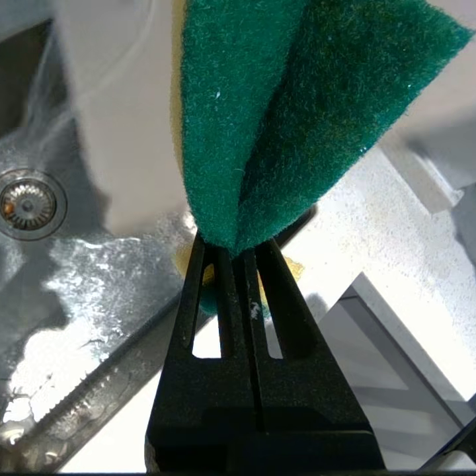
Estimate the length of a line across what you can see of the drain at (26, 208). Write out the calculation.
Physical size ≈ 11.1 cm
Edge pixels: (26, 169), (26, 239)
Size in the image = 239 − 169 = 70 px
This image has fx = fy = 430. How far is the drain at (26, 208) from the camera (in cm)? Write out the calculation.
Depth = focal length × physical size / size in the image = 430 × 11.1 / 70 = 68.2 cm
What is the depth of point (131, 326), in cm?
65.4
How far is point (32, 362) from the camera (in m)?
0.598
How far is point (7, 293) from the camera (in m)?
0.611
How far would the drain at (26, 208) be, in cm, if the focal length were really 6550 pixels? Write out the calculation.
Depth = focal length × physical size / size in the image = 6550 × 11.1 / 70 = 1038.6 cm
